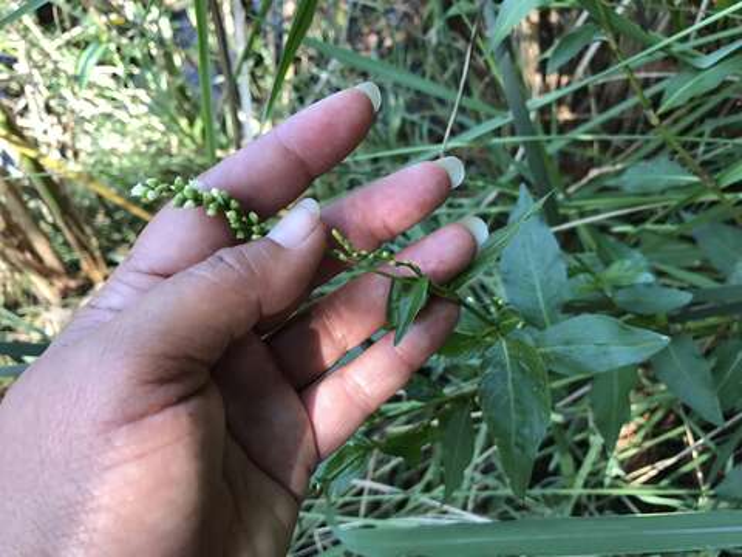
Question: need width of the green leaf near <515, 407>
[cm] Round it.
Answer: Approx. 2 cm.

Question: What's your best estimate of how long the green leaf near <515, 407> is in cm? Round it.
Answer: Approx. 5 cm.

